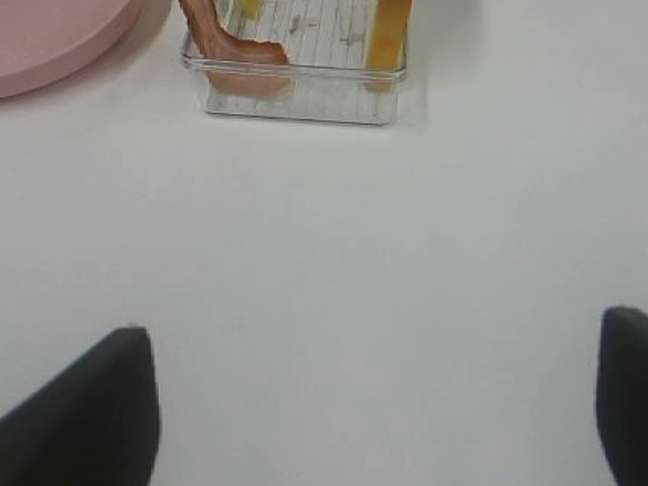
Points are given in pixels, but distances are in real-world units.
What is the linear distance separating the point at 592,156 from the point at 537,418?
0.17m

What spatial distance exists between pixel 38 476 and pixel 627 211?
403 mm

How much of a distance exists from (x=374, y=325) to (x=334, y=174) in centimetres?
10.2

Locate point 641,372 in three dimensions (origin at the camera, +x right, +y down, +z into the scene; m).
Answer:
(0.043, 0.017, 0.104)

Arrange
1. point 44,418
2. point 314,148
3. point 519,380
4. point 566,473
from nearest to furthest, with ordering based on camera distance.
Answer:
point 44,418
point 566,473
point 519,380
point 314,148

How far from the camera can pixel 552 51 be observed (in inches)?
19.92

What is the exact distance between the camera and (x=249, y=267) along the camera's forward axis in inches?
16.22

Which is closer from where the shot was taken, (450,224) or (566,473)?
(566,473)

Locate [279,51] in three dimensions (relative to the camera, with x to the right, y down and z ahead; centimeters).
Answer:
(-2.8, -12.2, 47.9)

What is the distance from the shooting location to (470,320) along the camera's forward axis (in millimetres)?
392

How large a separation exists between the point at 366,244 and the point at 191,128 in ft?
0.45

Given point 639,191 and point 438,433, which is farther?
point 639,191

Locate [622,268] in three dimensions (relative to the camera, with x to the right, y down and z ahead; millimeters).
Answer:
(161, 14, 408)

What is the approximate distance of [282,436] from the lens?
1.183ft

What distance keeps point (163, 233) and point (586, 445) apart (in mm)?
240

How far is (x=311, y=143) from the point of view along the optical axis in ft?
1.51

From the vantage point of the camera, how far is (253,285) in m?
0.41

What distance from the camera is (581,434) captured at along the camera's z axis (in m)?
0.36

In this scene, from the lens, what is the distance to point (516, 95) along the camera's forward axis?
1.585 feet

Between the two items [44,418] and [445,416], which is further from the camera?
[445,416]

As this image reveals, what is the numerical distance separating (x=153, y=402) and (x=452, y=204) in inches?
13.00

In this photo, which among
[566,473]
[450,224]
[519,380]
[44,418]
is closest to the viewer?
[44,418]

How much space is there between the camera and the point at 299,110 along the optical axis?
1.529ft
